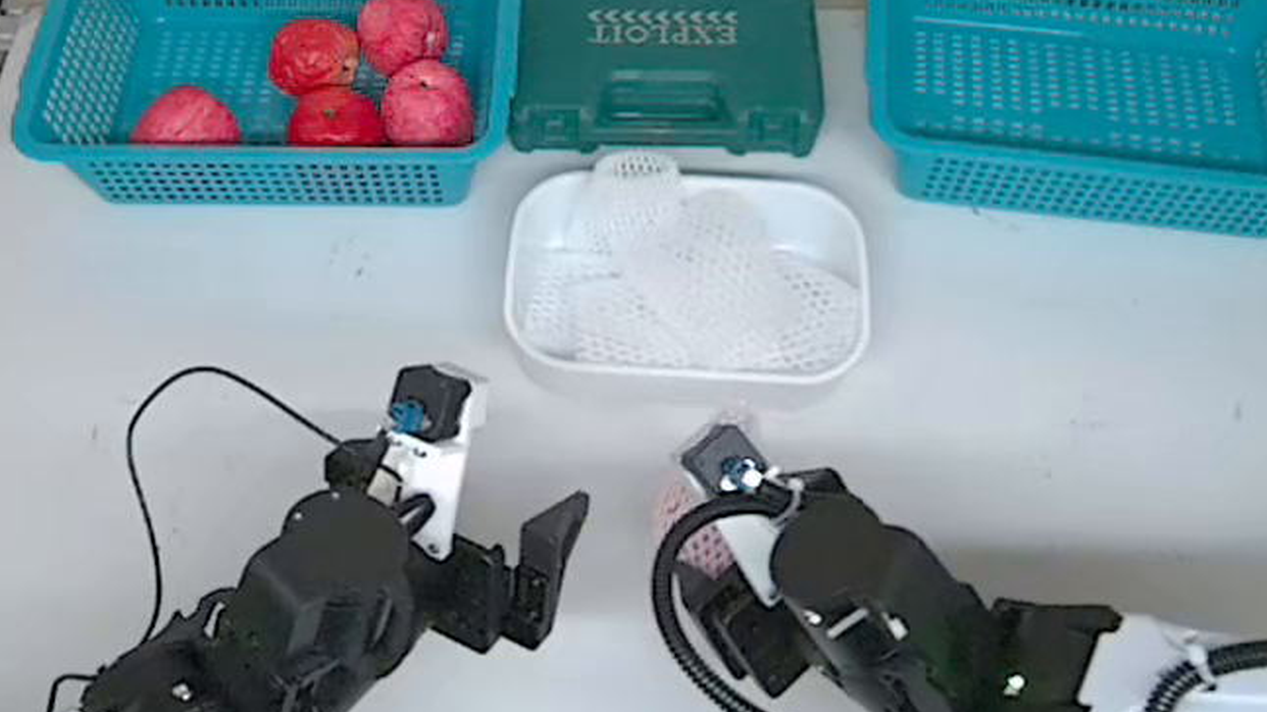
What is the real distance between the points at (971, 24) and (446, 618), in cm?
69.9
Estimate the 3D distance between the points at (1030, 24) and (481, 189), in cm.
47.7
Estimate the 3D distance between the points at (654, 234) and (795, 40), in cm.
22.7
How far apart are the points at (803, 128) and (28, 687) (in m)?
0.68
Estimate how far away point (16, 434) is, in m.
0.98
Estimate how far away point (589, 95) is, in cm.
110.7
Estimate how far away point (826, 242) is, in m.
1.02
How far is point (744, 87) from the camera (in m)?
1.12
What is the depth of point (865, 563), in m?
0.64
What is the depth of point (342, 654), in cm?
63.9
